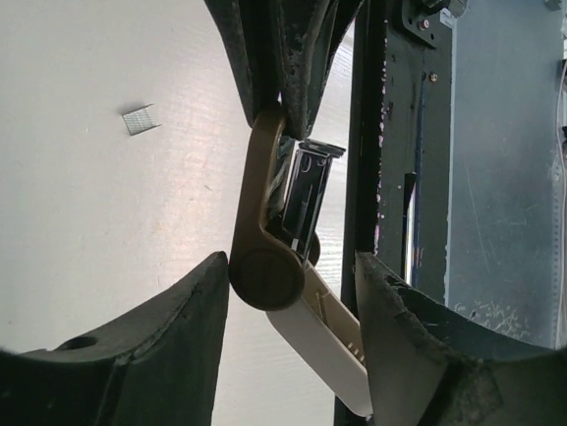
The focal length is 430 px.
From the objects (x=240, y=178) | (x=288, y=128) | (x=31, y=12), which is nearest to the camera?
(x=288, y=128)

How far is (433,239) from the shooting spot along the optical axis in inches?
17.12

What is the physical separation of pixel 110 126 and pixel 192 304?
16.8cm

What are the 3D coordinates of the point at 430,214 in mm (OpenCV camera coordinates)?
(152, 2, 432)

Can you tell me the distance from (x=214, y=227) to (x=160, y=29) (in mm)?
124

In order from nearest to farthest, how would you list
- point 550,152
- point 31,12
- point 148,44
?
point 31,12 → point 148,44 → point 550,152

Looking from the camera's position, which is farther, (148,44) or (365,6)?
(365,6)

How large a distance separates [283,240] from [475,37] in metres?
0.49

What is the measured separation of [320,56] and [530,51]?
2.147 ft

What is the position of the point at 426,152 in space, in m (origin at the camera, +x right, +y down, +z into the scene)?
(0.147, -0.062, 0.428)

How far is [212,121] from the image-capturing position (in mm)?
274

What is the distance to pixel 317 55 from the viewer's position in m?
0.12

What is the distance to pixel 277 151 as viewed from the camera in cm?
12.7

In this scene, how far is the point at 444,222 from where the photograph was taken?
1.473 ft

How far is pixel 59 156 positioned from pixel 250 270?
0.454 ft

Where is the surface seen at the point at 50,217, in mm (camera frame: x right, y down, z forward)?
(-116, 2, 214)

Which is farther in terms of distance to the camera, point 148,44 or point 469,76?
point 469,76

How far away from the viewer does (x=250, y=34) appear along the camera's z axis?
0.10 meters

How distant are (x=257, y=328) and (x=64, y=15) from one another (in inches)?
8.56

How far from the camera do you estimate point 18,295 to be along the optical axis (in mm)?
204

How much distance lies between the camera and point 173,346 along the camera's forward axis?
0.08m

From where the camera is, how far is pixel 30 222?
20.8 cm

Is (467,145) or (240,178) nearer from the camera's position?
(240,178)
